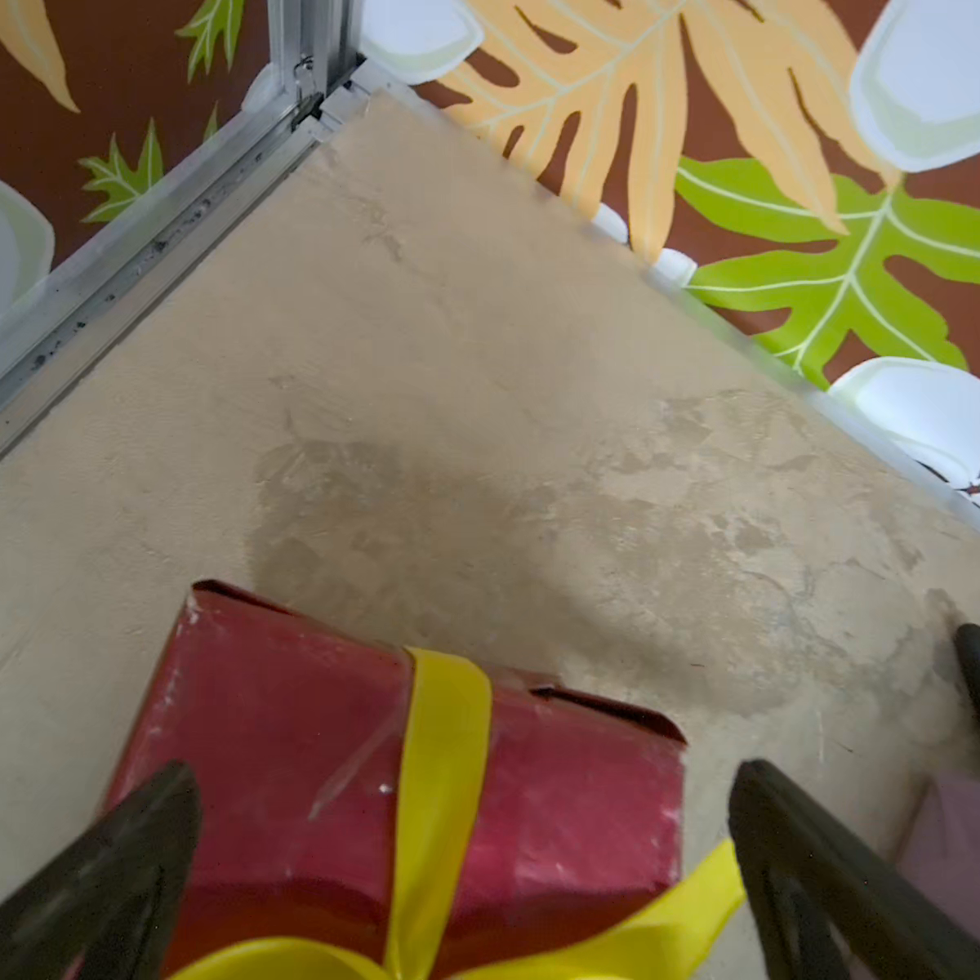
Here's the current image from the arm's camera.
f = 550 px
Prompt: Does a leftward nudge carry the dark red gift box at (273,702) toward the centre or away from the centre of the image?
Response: away from the centre

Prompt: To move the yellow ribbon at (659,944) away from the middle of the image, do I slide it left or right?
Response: right

